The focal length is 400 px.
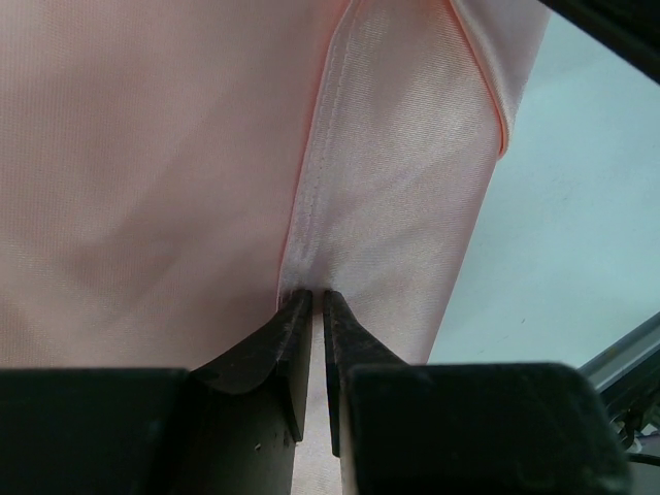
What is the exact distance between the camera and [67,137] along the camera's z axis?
0.102 meters

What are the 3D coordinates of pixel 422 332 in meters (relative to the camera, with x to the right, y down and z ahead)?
(0.042, 0.037, 0.190)

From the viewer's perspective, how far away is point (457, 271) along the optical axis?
183mm

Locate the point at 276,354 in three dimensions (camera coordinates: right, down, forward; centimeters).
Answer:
(-1.2, 2.2, 8.7)

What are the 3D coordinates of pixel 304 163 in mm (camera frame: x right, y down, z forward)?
(-9, -30, 133)

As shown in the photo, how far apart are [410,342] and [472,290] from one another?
40 millimetres

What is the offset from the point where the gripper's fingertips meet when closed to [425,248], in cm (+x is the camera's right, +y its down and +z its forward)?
(4.4, -1.8, 1.9)

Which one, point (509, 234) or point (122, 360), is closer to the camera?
point (122, 360)

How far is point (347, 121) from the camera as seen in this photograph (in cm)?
13.4

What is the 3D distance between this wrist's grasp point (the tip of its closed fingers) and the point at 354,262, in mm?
20

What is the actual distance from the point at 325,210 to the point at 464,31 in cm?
7.8

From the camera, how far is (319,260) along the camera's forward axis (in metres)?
0.150

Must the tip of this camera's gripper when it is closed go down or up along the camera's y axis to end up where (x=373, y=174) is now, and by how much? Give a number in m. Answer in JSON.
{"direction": "up", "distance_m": 0.044}

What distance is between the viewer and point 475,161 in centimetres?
16.3

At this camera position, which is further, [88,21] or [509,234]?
[509,234]

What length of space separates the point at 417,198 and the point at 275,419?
106mm

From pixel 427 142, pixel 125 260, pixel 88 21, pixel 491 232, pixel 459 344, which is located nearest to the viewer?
pixel 88 21

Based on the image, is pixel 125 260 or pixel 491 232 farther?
pixel 491 232

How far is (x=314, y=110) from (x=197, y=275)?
65mm

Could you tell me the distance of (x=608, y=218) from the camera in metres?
0.222

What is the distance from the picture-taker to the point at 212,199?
12.3cm

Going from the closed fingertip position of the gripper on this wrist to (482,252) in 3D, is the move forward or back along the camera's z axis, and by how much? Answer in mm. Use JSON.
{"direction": "forward", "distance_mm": 38}

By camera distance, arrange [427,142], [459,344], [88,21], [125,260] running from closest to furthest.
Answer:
[88,21] < [125,260] < [427,142] < [459,344]

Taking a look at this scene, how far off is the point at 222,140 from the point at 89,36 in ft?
0.129

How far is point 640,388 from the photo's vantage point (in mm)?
328

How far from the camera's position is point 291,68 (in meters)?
0.119

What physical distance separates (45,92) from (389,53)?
98 millimetres
